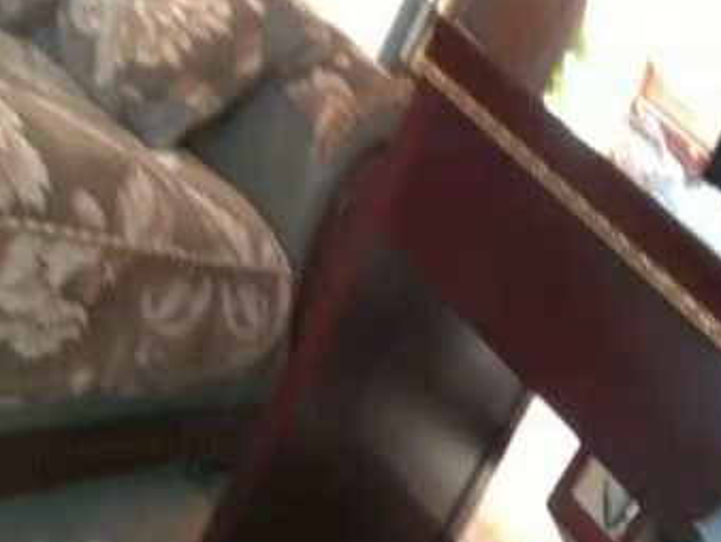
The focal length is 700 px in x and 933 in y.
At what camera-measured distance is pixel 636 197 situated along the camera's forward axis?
604mm

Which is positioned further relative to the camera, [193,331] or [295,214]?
[295,214]

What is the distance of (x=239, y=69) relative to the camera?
4.280 feet

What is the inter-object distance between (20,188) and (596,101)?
8.651ft

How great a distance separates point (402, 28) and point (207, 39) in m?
1.417

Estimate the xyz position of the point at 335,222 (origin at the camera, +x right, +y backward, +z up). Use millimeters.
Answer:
(-44, -1388, 69)

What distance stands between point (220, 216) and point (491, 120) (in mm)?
584

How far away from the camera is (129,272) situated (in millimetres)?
935

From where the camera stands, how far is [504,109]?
66.8 centimetres

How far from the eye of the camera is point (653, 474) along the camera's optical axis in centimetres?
57.4

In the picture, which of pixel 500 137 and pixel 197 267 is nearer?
pixel 500 137

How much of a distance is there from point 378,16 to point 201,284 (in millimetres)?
1791

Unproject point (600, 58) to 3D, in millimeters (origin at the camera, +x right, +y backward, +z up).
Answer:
(1041, -2987, 685)

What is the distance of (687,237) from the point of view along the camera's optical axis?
58.1 cm

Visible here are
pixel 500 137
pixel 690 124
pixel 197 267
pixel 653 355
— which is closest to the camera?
pixel 653 355

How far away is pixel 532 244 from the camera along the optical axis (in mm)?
646

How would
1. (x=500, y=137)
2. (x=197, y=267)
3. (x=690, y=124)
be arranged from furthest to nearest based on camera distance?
1. (x=690, y=124)
2. (x=197, y=267)
3. (x=500, y=137)

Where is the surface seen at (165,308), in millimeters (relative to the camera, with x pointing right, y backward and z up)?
(-273, -1008, -41)

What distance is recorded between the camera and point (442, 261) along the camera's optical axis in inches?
26.95

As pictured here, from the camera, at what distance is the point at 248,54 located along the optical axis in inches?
51.82

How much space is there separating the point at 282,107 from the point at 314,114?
62 mm

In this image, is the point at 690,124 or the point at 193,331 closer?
the point at 193,331

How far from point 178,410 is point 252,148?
39.3 cm
